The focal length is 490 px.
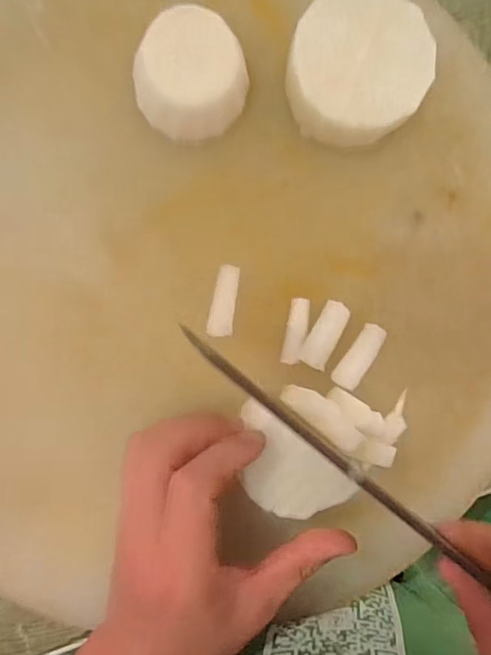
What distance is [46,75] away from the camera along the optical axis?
267mm

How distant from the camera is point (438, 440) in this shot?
0.295m

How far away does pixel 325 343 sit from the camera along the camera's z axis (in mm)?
283

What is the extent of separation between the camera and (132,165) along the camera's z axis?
273mm

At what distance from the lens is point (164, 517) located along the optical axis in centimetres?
21.6

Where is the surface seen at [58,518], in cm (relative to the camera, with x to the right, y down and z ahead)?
(-11.0, 11.3, 29.1)

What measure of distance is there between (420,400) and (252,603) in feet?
0.479

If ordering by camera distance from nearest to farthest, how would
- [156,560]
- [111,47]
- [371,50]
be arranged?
[156,560] < [371,50] < [111,47]

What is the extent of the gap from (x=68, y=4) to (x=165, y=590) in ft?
0.977

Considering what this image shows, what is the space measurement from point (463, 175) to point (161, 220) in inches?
6.98

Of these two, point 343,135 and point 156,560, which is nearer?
point 156,560

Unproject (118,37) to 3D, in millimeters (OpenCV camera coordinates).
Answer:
(-70, -159, 270)

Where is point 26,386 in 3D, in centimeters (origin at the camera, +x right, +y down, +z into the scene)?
(-12.5, 3.4, 28.1)

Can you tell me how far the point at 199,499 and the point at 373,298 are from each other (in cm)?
15.2

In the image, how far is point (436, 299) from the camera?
29.3cm

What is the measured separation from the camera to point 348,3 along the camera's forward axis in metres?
0.242

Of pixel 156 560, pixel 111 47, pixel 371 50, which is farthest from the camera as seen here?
pixel 111 47

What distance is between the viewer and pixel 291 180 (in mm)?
283

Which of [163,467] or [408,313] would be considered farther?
[408,313]

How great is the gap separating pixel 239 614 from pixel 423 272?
207 mm

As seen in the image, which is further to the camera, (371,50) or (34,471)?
(34,471)

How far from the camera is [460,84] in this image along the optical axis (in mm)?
284

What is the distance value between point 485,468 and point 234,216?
0.706ft
